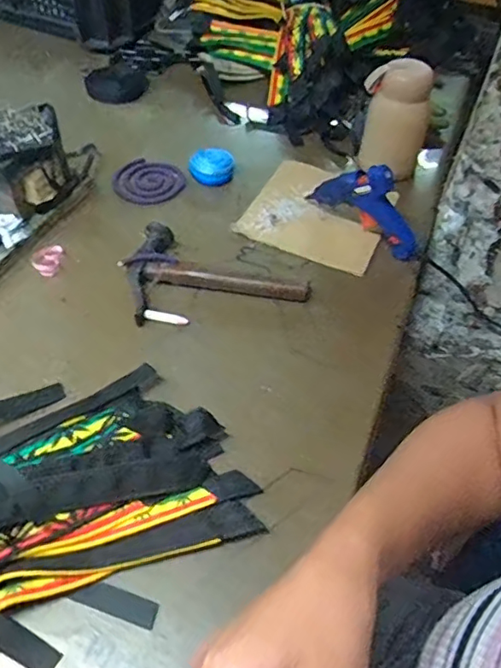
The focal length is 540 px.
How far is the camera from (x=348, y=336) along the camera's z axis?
540 mm

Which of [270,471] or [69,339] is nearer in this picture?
[270,471]

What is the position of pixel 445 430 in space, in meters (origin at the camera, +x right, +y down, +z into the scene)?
(0.130, 0.064, 0.364)

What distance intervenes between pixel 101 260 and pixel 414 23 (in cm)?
90.2

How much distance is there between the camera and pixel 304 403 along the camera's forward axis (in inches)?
19.63

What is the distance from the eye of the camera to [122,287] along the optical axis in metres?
0.56

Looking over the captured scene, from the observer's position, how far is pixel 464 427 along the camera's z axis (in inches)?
14.58

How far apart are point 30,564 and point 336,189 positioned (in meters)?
0.46

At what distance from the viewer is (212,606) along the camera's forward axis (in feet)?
1.27

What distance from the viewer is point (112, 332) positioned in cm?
52.8

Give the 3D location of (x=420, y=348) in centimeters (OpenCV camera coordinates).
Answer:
(22.9, 1.9, 72.9)

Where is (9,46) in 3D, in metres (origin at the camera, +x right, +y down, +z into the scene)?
(-0.441, -0.527, 0.970)

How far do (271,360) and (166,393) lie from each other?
10.5 centimetres

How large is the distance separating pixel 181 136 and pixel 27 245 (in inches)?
11.85

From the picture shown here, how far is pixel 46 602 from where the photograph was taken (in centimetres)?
38.0

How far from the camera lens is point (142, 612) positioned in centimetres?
38.5

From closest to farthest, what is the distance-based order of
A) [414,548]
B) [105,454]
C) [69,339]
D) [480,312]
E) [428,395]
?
[414,548] < [105,454] < [69,339] < [480,312] < [428,395]

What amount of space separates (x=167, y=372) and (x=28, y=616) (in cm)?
21.3

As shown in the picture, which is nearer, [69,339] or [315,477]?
[315,477]

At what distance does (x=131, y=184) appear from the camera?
669 mm

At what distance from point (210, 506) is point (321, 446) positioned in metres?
0.11

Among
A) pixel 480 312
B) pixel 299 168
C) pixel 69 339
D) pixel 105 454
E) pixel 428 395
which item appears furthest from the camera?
pixel 428 395
